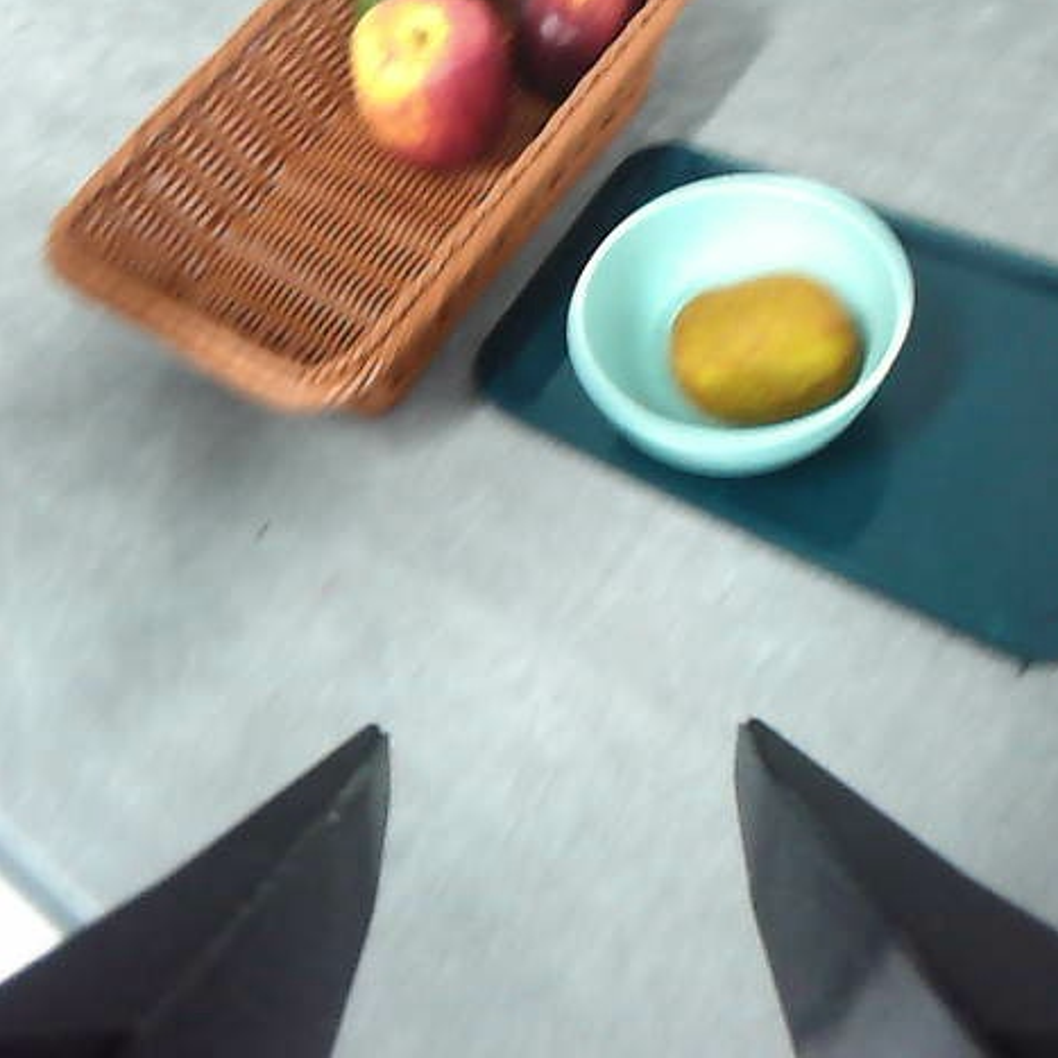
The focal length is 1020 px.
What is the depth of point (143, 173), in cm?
48.4
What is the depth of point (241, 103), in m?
0.506
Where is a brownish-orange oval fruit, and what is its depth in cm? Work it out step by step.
Pixel: (766, 345)
Opposite edges: (672, 376), (857, 322)
Size in pixels = √((857 − 672)² + (376 − 322)²) = 193 px
Real size ≈ 7.0 cm
Depth = focal length × real size ÷ size in pixels = 1020 × 7.0 ÷ 193 = 37.0 cm
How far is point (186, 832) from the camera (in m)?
0.383
